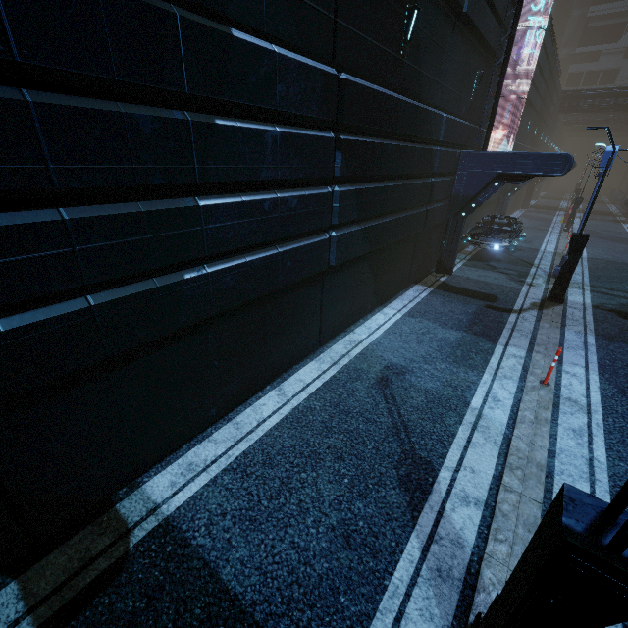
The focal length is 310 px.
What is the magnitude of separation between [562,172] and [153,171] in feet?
42.0

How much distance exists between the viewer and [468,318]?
33.7ft

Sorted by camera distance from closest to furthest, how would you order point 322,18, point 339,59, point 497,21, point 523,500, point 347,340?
point 523,500 < point 322,18 < point 339,59 < point 347,340 < point 497,21

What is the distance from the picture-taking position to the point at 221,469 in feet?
16.6

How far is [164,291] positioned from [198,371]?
1681 millimetres

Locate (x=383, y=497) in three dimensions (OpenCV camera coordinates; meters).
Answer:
(1.05, 2.77, 4.75)

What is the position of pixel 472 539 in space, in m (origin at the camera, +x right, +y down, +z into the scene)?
(2.16, 3.07, 4.29)

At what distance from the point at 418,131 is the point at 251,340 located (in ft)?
24.3

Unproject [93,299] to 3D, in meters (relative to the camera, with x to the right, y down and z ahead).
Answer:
(-2.44, -0.16, 3.47)

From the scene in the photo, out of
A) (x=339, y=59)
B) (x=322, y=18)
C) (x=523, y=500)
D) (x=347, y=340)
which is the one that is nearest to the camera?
(x=523, y=500)

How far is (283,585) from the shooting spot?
3.73 meters

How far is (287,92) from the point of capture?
4715 mm

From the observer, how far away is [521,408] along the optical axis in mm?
6527

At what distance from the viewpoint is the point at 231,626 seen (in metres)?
3.39

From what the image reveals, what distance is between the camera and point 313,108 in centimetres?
523

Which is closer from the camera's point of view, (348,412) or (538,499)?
(538,499)

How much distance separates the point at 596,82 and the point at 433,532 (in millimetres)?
90807

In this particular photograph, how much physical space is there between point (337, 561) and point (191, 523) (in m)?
2.02

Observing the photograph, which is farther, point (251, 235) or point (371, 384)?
point (371, 384)

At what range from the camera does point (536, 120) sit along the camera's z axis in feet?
88.7

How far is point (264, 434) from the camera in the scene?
574cm

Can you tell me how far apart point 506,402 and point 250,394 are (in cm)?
546
